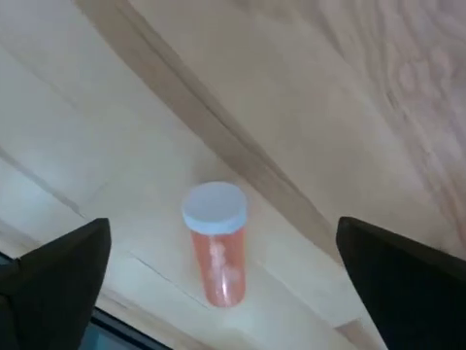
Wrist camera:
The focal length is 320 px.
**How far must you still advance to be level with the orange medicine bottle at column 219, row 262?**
Approx. 1.9 cm.

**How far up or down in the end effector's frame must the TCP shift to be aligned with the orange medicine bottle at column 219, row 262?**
Down by 2.6 cm.

